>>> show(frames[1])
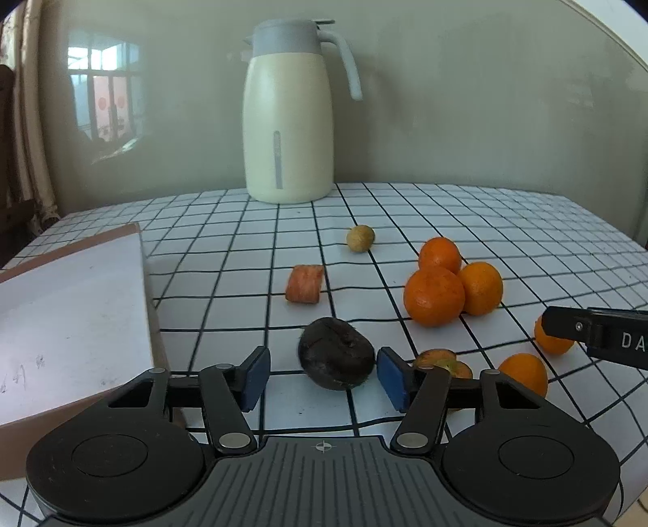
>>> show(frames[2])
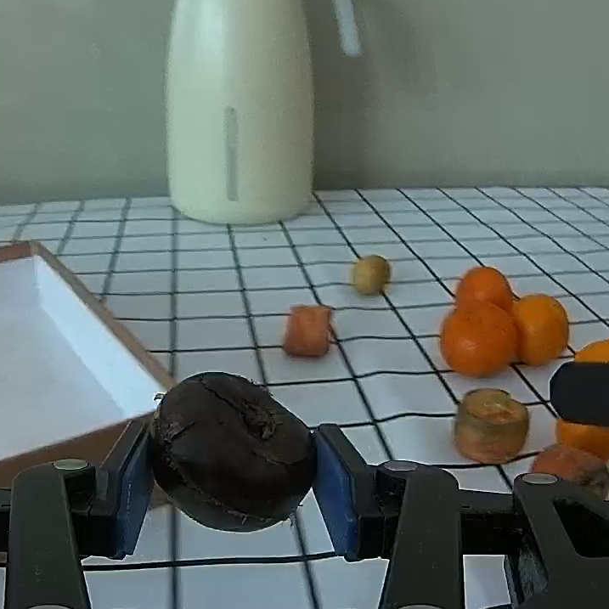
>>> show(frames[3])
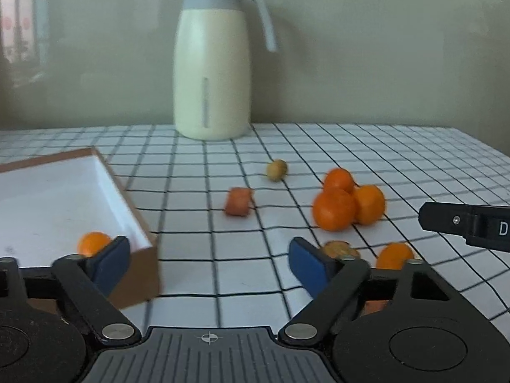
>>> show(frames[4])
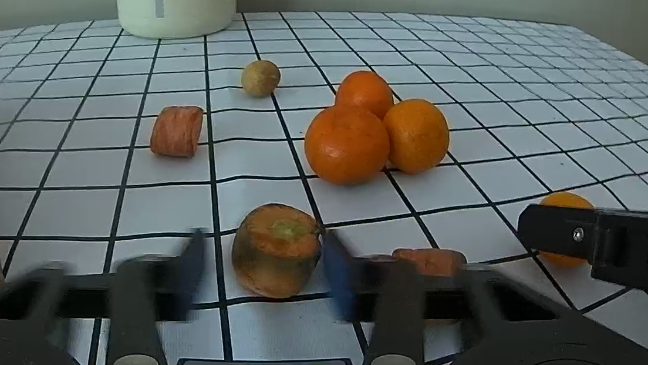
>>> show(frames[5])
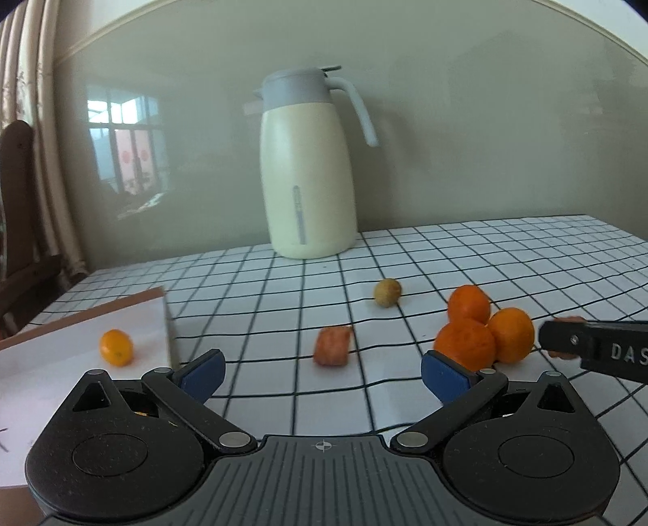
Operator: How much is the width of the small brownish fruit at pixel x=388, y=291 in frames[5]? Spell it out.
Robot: Three centimetres.
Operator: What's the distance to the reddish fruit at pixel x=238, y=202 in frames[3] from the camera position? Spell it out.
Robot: Twenty-nine centimetres.
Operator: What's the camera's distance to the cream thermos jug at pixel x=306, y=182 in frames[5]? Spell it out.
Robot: Thirty-seven centimetres.
